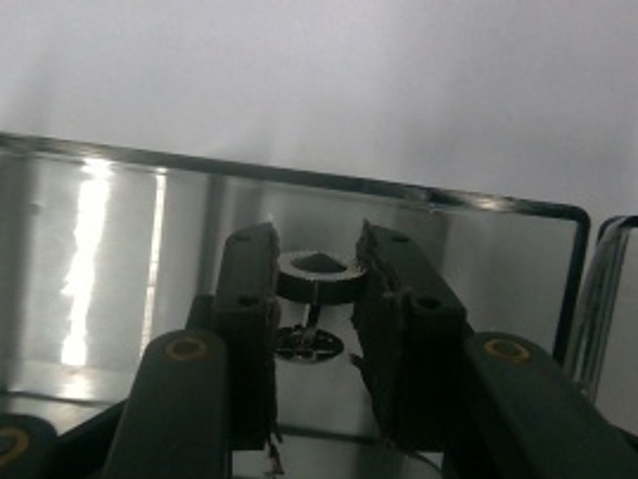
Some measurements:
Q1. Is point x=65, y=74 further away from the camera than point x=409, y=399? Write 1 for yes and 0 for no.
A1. 1

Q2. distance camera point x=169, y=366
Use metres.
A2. Maybe 0.066 meters.

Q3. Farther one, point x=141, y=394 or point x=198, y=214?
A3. Looks like point x=198, y=214.

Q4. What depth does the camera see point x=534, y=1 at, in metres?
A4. Approximately 0.124 meters.

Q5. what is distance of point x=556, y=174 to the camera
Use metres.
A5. Around 0.128 meters.

